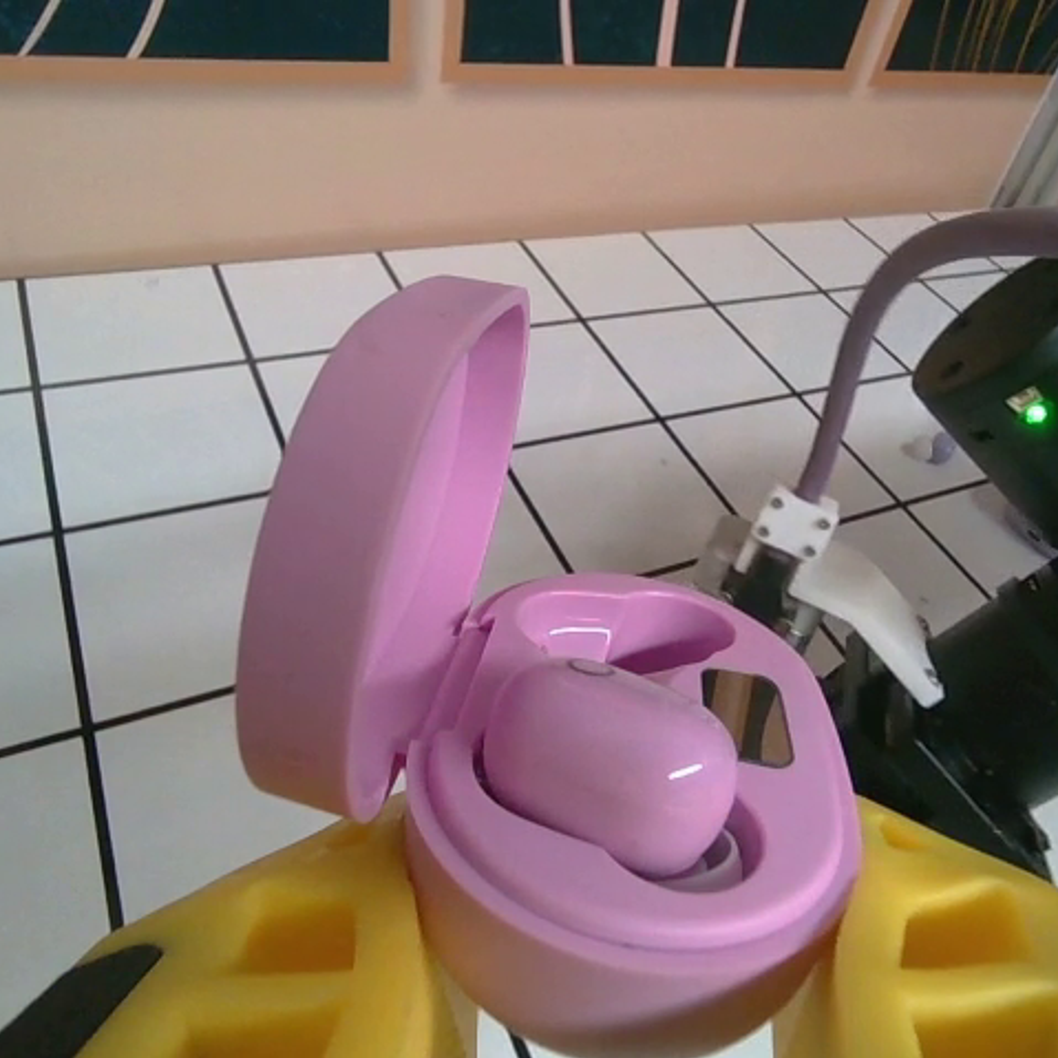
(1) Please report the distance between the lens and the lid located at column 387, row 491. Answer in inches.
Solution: The lid located at column 387, row 491 sits 3.0 in from the camera.
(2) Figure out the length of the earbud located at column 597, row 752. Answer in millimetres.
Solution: In real life, the earbud located at column 597, row 752 is about 22 mm long.
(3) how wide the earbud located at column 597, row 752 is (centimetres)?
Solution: The estimated width of the earbud located at column 597, row 752 is 1.5 cm.
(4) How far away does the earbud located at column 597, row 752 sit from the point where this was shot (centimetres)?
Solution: From where the picture was taken, the earbud located at column 597, row 752 is about 7.2 cm away.
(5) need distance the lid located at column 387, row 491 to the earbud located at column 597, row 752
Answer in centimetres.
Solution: Measured in 3D, the distance from the lid located at column 387, row 491 to the earbud located at column 597, row 752 is 2.8 cm.
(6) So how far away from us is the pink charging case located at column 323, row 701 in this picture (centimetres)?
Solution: The camera is separated from the pink charging case located at column 323, row 701 by 7.7 cm.
